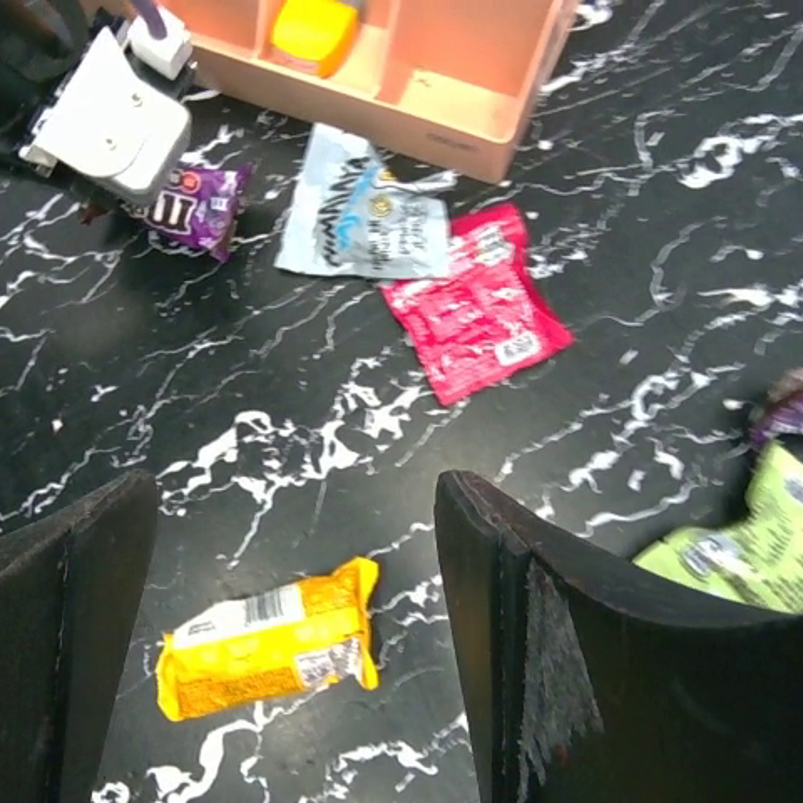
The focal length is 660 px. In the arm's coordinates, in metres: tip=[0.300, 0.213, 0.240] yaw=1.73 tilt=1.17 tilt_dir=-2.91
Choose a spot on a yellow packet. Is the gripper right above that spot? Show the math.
Yellow packet: at (270, 641)
Spot straight below the gripper: (369, 549)
Offset right in the picture: about -0.049 m
Offset up in the picture: about -0.047 m
Picture right, in the arm's axes = (cos(yaw), sin(yaw)) = (cos(1.73), sin(1.73)) = (-0.159, 0.987)
Picture up, in the arm's axes = (-sin(yaw), cos(yaw)) = (-0.987, -0.159)
Move = offset right * picture right + offset up * picture up = -0.049 * (-0.159, 0.987) + (-0.047) * (-0.987, -0.159) = (0.054, -0.041) m
Target = tip + move = (0.300, 0.213) + (0.054, -0.041) = (0.354, 0.172) m
Length of the move = sqrt(0.054^2 + (-0.041)^2) = 0.068 m
Lined up (within 0.02 m)? 0.068 >= 0.02, so no
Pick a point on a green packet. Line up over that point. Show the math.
Green packet: at (775, 536)
Spot straight below the gripper: (369, 549)
Offset right in the picture: about 0.201 m
Offset up in the picture: about 0.002 m
Picture right, in the arm's axes = (cos(yaw), sin(yaw)) = (cos(1.73), sin(1.73)) = (-0.159, 0.987)
Picture up, in the arm's axes = (-sin(yaw), cos(yaw)) = (-0.987, -0.159)
Move = offset right * picture right + offset up * picture up = 0.201 * (-0.159, 0.987) + 0.002 * (-0.987, -0.159) = (-0.034, 0.198) m
Target = tip + move = (0.300, 0.213) + (-0.034, 0.198) = (0.266, 0.411) m
Length of the move = sqrt((-0.034)^2 + 0.198^2) = 0.201 m
Lined up already (within 0.02 m)? 0.201 >= 0.02, so no
